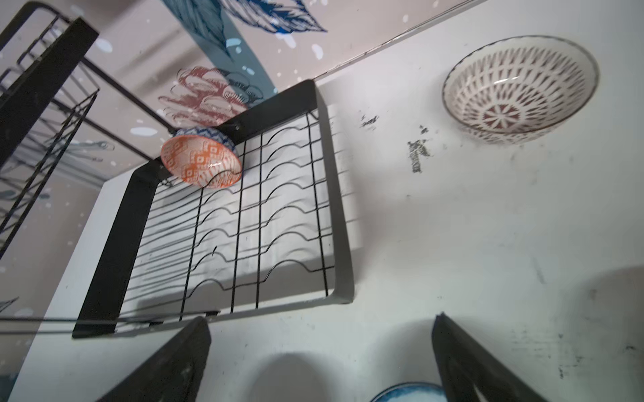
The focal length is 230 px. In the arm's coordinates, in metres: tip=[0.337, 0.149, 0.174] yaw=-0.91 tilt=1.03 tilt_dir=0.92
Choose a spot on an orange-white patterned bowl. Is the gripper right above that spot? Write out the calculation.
Orange-white patterned bowl: at (200, 158)
Spot straight below the gripper: (384, 330)
Gap right in the image ≈ -0.267 m
Gap up in the image ≈ 0.246 m
Image right, in the arm's axes = (cos(yaw), sin(yaw)) = (cos(-0.91), sin(-0.91)) = (0.614, -0.790)
Image up, in the arm's axes = (-sin(yaw), cos(yaw)) = (0.790, 0.614)
Move = gap right × image right + gap up × image up = -0.267 × (0.614, -0.790) + 0.246 × (0.790, 0.614) = (0.030, 0.362) m
Goal = tip + move = (0.337, 0.149) + (0.030, 0.362) = (0.367, 0.511) m
Distance to move = √(0.030² + 0.362²) = 0.363 m
Lined up (within 0.02 m)? 0.363 ≥ 0.02, so no
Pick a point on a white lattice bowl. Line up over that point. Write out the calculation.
White lattice bowl: at (522, 82)
Spot straight below the gripper: (384, 330)
Gap right in the image ≈ 0.185 m
Gap up in the image ≈ 0.220 m
Image right, in the arm's axes = (cos(yaw), sin(yaw)) = (cos(-0.91), sin(-0.91)) = (0.614, -0.790)
Image up, in the arm's axes = (-sin(yaw), cos(yaw)) = (0.790, 0.614)
Move = gap right × image right + gap up × image up = 0.185 × (0.614, -0.790) + 0.220 × (0.790, 0.614) = (0.287, -0.011) m
Goal = tip + move = (0.337, 0.149) + (0.287, -0.011) = (0.624, 0.138) m
Distance to move = √(0.287² + (-0.011)²) = 0.287 m
Lined up already (within 0.02 m)? 0.287 ≥ 0.02, so no
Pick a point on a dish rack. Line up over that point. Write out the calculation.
Dish rack: at (262, 258)
Spot straight below the gripper: (384, 330)
Gap right in the image ≈ -0.149 m
Gap up in the image ≈ 0.082 m
Image right, in the arm's axes = (cos(yaw), sin(yaw)) = (cos(-0.91), sin(-0.91)) = (0.614, -0.790)
Image up, in the arm's axes = (-sin(yaw), cos(yaw)) = (0.790, 0.614)
Move = gap right × image right + gap up × image up = -0.149 × (0.614, -0.790) + 0.082 × (0.790, 0.614) = (-0.027, 0.168) m
Goal = tip + move = (0.337, 0.149) + (-0.027, 0.168) = (0.310, 0.317) m
Distance to move = √((-0.027)² + 0.168²) = 0.170 m
Lined up already (within 0.02 m)? 0.170 ≥ 0.02, so no
